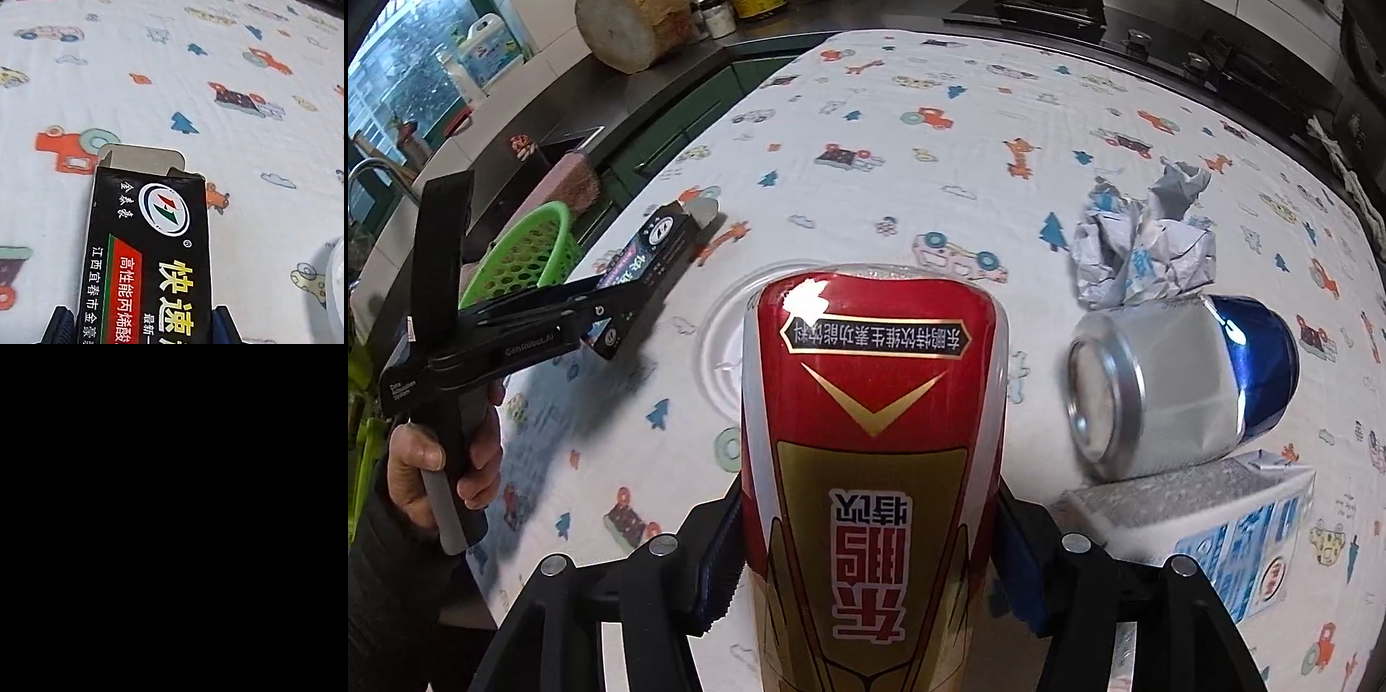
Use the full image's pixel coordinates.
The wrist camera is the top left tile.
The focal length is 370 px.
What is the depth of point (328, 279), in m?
0.156
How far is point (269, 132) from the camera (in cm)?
22.9
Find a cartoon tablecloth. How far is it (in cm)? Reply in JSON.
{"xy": [199, 76], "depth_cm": 25.1}
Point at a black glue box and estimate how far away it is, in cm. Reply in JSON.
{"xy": [148, 309], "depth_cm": 11.5}
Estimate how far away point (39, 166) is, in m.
0.179
